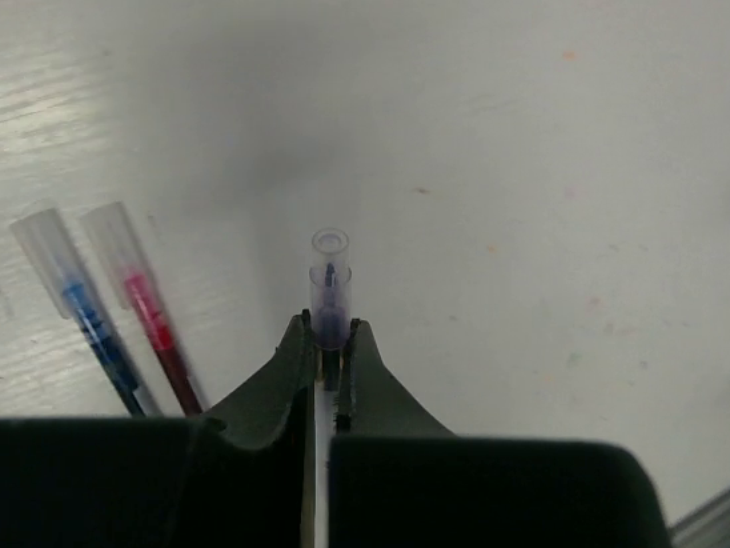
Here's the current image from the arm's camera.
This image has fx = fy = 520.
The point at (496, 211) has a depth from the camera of 0.279 metres.
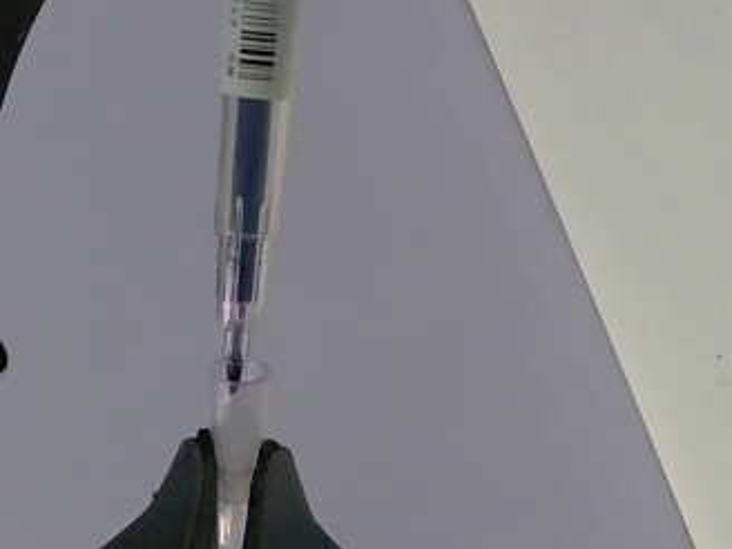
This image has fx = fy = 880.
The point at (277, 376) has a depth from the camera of 0.682 metres.
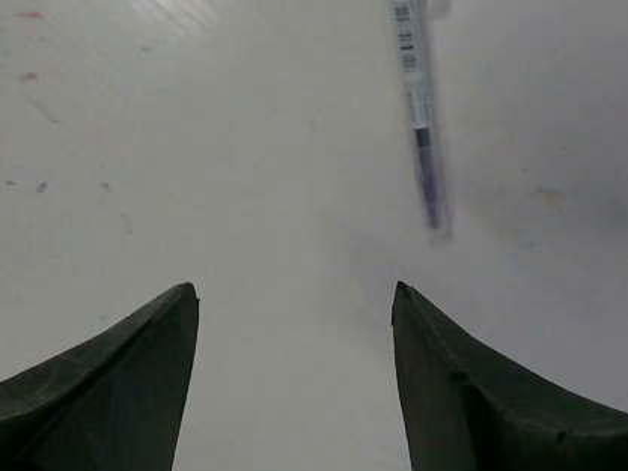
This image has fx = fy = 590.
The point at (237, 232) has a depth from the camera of 0.269 metres.
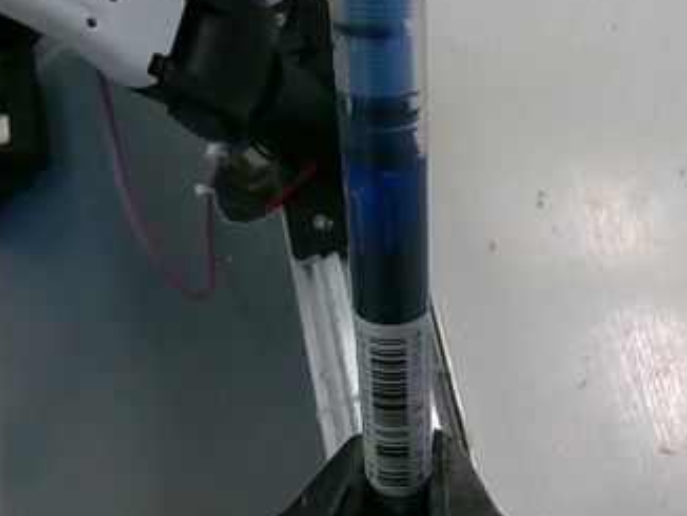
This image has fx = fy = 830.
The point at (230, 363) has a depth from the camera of 0.617 metres.
